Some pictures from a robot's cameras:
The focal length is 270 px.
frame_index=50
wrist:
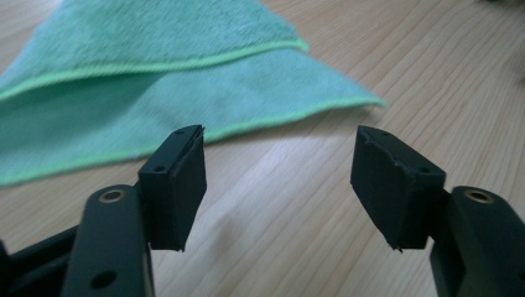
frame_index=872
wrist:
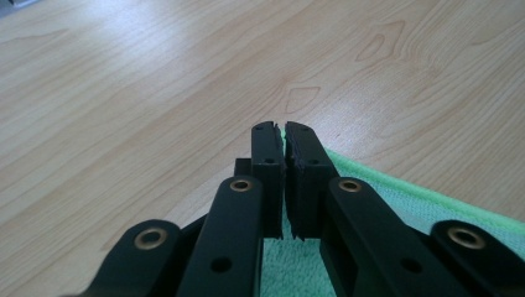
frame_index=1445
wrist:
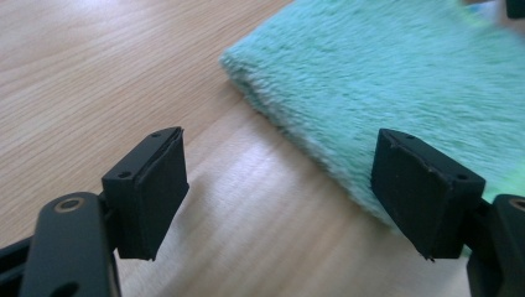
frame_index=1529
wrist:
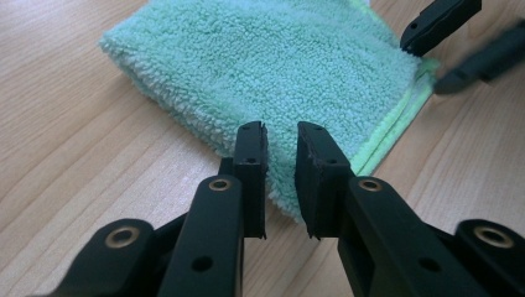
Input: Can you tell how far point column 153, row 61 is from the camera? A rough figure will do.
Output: 110 mm
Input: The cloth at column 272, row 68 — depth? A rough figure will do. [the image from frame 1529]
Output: 129 mm
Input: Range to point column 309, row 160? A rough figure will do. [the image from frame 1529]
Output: 84 mm
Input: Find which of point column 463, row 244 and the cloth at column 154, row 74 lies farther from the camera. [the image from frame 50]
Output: The cloth at column 154, row 74
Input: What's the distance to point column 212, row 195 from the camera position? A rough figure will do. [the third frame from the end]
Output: 146 mm
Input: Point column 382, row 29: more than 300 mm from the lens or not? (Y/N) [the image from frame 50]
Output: N
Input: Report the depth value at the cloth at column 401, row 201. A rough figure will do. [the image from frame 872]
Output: 141 mm
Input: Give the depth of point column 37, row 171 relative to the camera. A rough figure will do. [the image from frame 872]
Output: 153 mm
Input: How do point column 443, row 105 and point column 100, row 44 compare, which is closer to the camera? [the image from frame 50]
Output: Point column 100, row 44
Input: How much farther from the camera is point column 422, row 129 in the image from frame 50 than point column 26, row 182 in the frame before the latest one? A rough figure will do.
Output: 60 mm
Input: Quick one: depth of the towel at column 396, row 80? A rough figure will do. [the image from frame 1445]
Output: 122 mm
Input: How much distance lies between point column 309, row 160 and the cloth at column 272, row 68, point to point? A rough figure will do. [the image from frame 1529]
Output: 63 mm
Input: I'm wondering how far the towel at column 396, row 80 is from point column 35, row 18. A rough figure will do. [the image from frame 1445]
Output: 203 mm
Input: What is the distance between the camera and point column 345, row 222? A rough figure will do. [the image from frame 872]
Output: 66 mm
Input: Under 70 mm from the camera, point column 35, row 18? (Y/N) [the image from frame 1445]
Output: N
